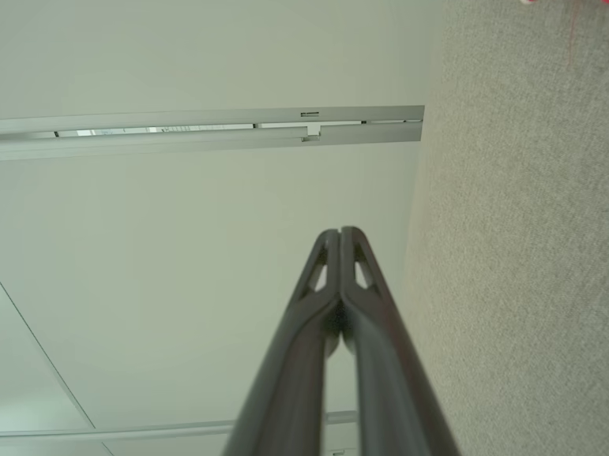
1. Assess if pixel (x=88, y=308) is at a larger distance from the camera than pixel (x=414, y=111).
yes
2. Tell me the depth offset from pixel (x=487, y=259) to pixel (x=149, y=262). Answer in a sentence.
Pixel (x=149, y=262) is 63.6 cm farther back.
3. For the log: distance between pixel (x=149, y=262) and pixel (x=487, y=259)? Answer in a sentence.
They're about 79.0 cm apart.
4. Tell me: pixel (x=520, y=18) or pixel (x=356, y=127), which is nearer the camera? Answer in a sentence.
Pixel (x=520, y=18) is closest.
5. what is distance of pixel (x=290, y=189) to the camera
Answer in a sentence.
Pixel (x=290, y=189) sits about 81.2 cm away.
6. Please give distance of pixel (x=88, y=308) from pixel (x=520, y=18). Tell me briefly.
Close to 103.6 cm.
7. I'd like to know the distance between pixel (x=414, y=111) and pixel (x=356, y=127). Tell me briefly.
Just about 11.6 cm.
